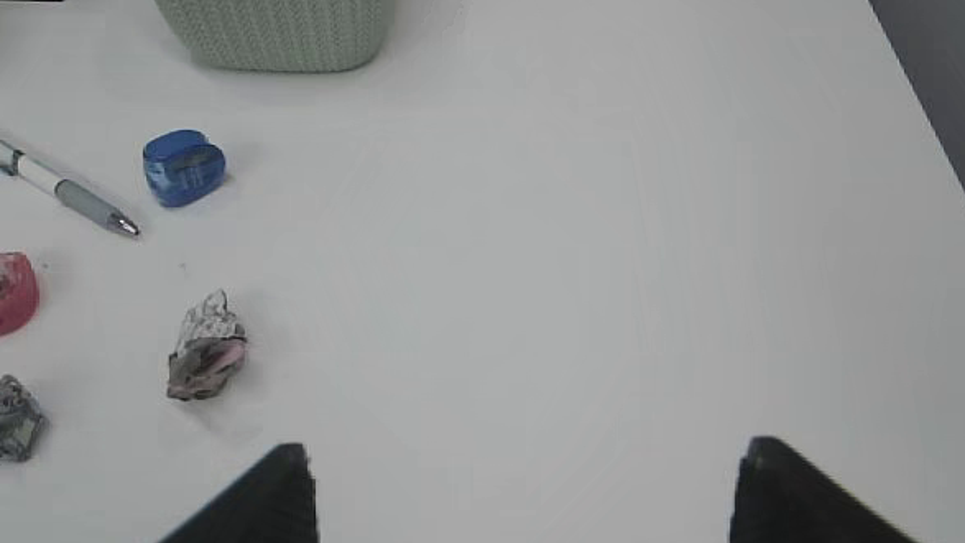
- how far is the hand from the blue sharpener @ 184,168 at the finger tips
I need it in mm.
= 370
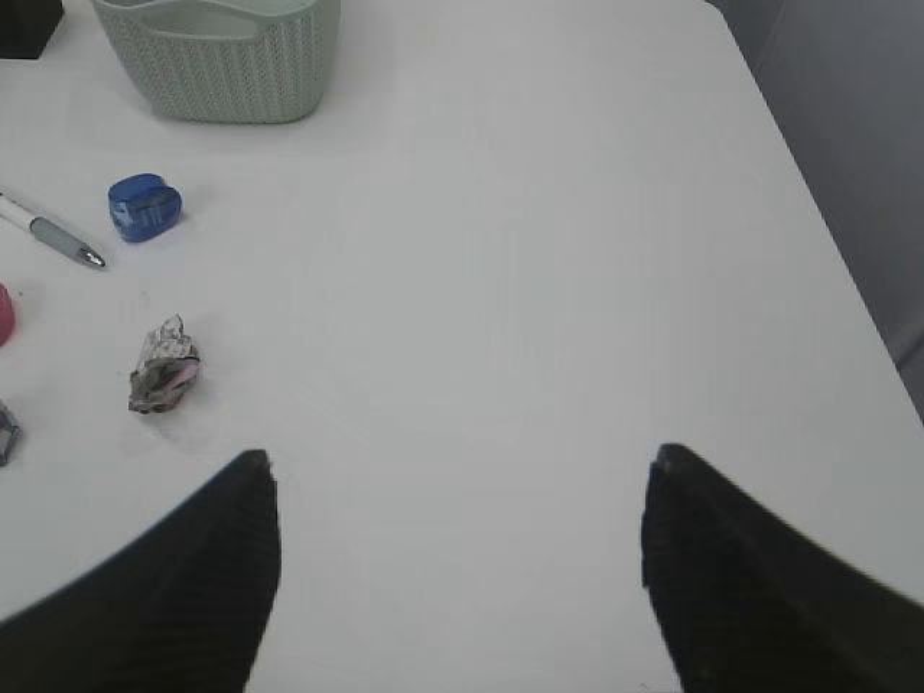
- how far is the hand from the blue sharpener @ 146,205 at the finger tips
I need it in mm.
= 371
